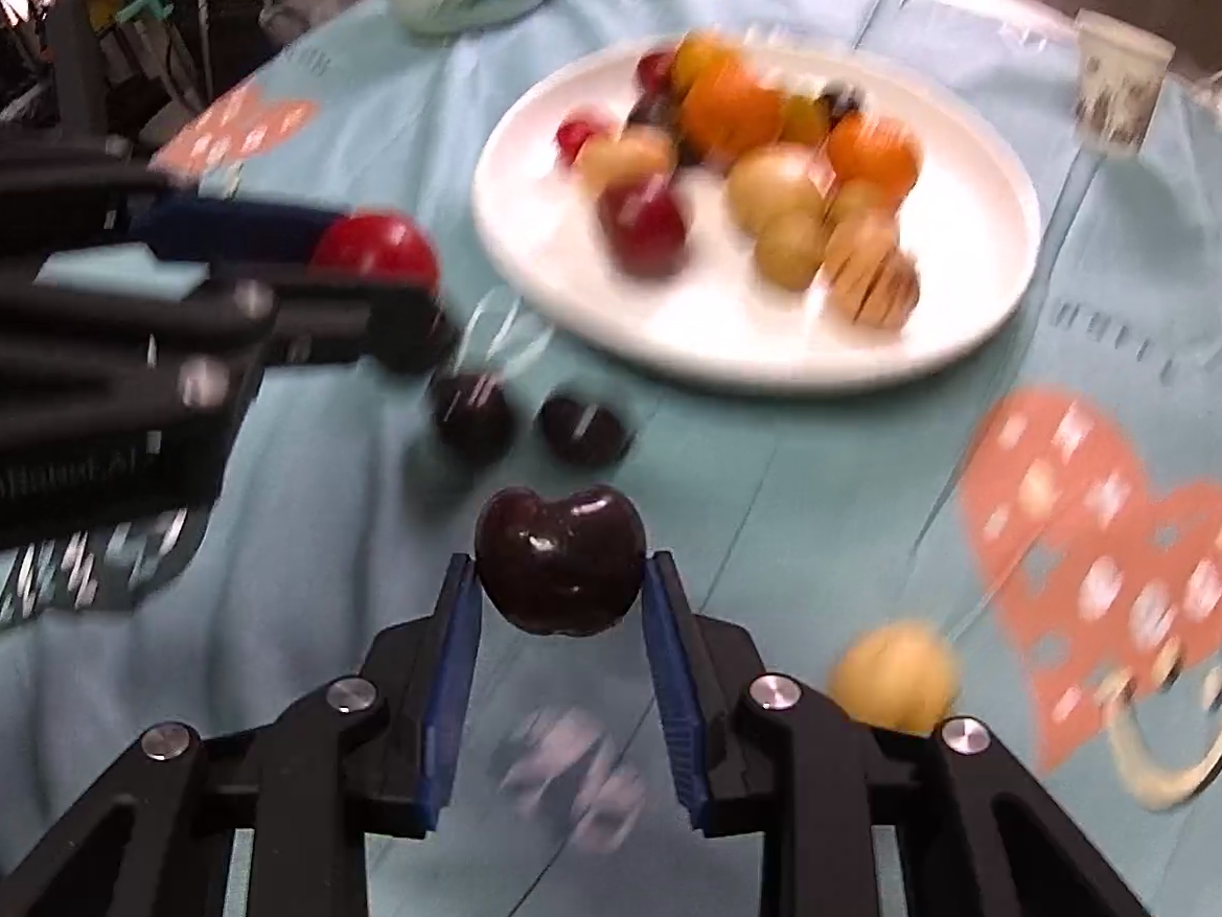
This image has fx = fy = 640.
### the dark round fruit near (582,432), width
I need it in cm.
2.2

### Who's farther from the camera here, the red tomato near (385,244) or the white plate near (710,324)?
white plate

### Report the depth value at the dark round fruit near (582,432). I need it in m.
0.210

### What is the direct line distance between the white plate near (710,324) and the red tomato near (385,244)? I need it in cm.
14.0

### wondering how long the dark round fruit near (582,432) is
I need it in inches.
1.3

